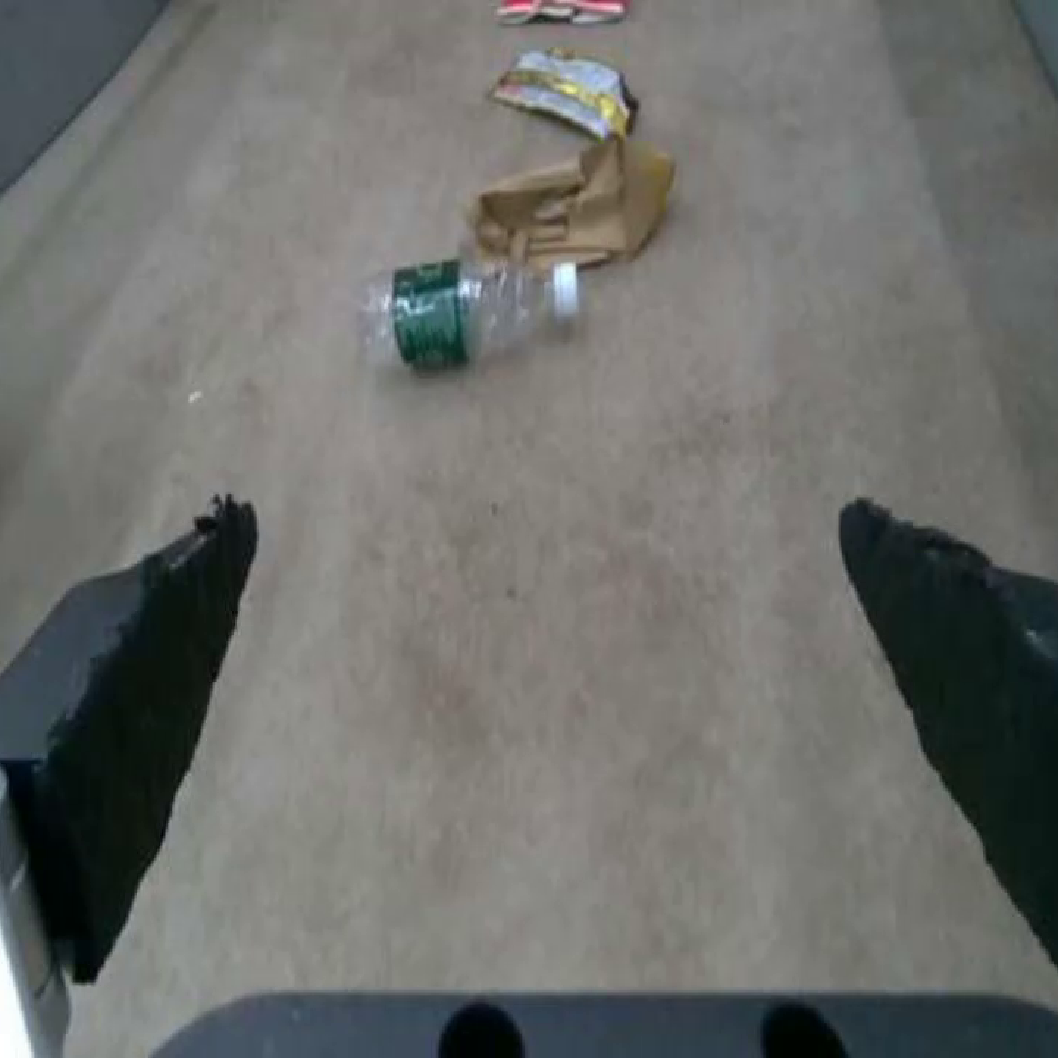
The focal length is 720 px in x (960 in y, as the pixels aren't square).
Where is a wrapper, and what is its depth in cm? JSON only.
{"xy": [562, 91], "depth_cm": 75.6}
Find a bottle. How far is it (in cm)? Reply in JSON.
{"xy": [460, 307], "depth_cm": 55.1}
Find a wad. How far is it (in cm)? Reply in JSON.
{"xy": [579, 207], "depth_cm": 60.3}
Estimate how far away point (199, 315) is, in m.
0.71
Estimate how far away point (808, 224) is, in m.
0.59
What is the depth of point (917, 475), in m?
0.45
